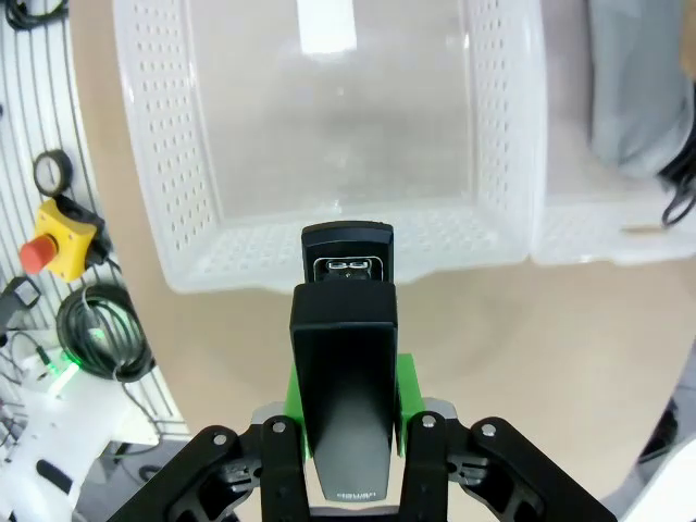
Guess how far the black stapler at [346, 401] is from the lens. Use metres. 0.104
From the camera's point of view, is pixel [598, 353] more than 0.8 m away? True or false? false
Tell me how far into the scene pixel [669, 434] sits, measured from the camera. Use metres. 1.141
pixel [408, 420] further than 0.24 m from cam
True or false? false
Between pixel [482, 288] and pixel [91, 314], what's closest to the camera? pixel [482, 288]
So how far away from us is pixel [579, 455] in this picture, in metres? 0.409
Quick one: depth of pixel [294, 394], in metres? 0.118
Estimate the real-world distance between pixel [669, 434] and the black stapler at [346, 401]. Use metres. 1.807
